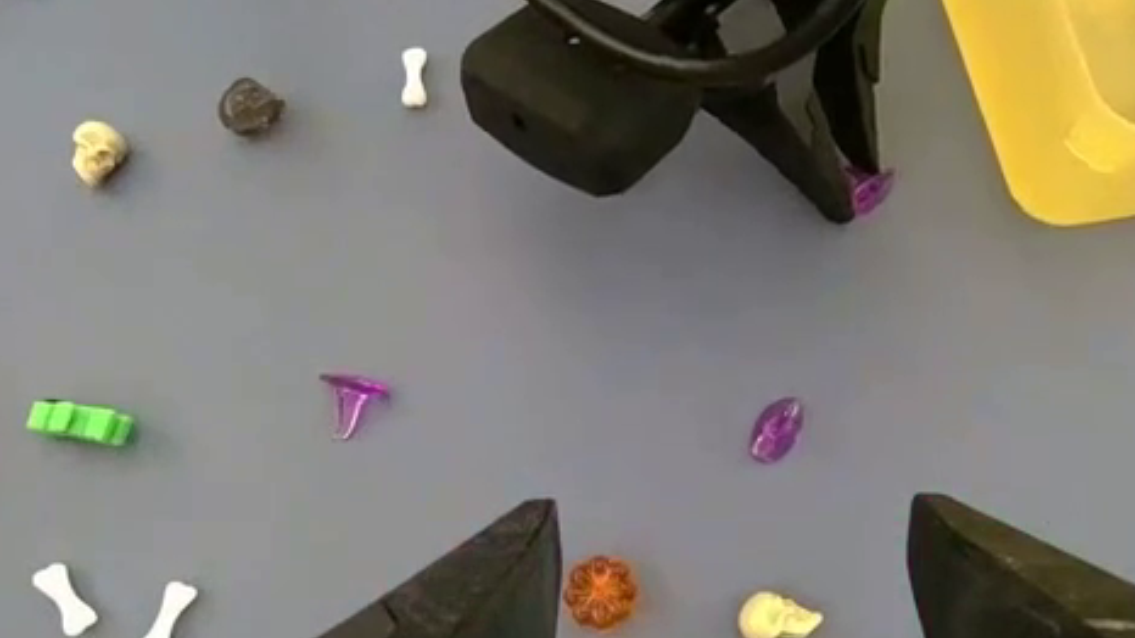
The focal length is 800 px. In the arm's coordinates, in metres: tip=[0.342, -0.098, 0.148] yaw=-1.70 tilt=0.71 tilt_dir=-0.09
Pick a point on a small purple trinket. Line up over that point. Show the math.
Small purple trinket: pixel (775, 429)
Spot straight below the gripper: (706, 635)
Gap right in the image ≈ 0.025 m
Gap up in the image ≈ 0.067 m
Image right, in the arm's axes = (cos(yaw), sin(yaw)) = (cos(-1.70), sin(-1.70)) = (-0.129, -0.992)
Image up, in the arm's axes = (-sin(yaw), cos(yaw)) = (0.992, -0.129)
Move = gap right × image right + gap up × image up = 0.025 × (-0.129, -0.992) + 0.067 × (0.992, -0.129) = (0.063, -0.033) m
New position = tip + move = (0.342, -0.098) + (0.063, -0.033) = (0.405, -0.131) m
Length of the move = √(0.063² + (-0.033)²) = 0.071 m
Already lined up (within 0.02 m)? 0.071 ≥ 0.02, so no
